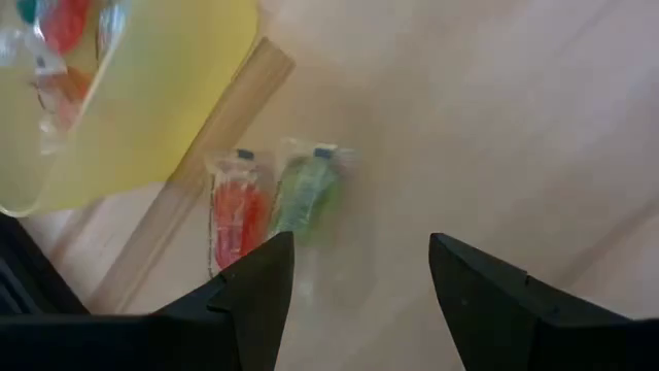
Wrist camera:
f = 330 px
* **distance from camera to the yellow basket located at [176, 114]:** 5.9in.
* **3D distance between the surface at [28, 264] and the yellow basket located at [176, 114]:** 6.5in.
* **the surface at [469, 307] camera range:** 3.2in.
* **viewer distance to the surface at [178, 78]:** 5.3in.
* **line length the surface at [178, 78] to the surface at [394, 244]:** 4.5in.
* **front-most of the surface at [284, 161], the surface at [28, 264]:** The surface at [284, 161].
